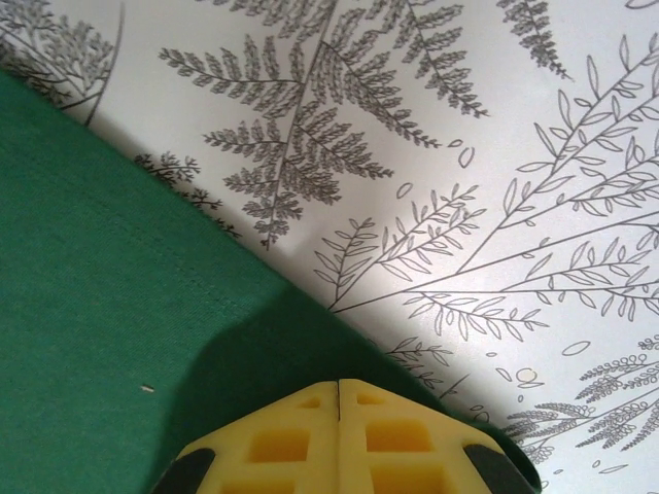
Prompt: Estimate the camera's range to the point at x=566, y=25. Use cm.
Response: 8.4 centimeters

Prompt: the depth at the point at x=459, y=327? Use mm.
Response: 119 millimeters

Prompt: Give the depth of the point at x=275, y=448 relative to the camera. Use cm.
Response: 7.2 centimeters

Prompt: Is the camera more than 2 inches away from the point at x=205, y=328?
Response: yep

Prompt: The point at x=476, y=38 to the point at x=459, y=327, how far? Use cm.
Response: 7.7 centimeters

